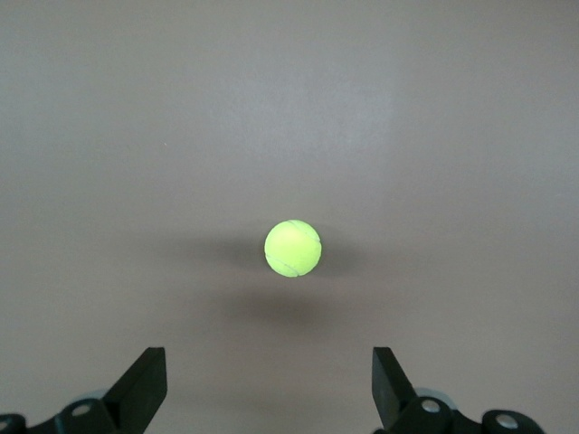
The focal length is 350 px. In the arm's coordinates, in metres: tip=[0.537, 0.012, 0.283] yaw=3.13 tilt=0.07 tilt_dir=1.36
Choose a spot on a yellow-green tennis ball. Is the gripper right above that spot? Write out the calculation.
Yellow-green tennis ball: pixel (292, 243)
Going straight down, the gripper lands at: (286, 243)
Error right in the image ≈ 0.007 m
Error up in the image ≈ 0.000 m
Image right, in the arm's axes = (cos(yaw), sin(yaw)) = (cos(3.13), sin(3.13)) = (-1.000, 0.012)
Image up, in the arm's axes = (-sin(yaw), cos(yaw)) = (-0.012, -1.000)
Move = error right × image right + error up × image up = 0.007 × (-1.000, 0.012) + 0.000 × (-0.012, -1.000) = (-0.007, 0.000) m
Goal = tip + move = (0.537, 0.012) + (-0.007, 0.000) = (0.530, 0.012) m
Length of the move = √((-0.007)² + 0.000²) = 0.007 m
Lined up (within 0.02 m)? 0.007 < 0.02, so yes
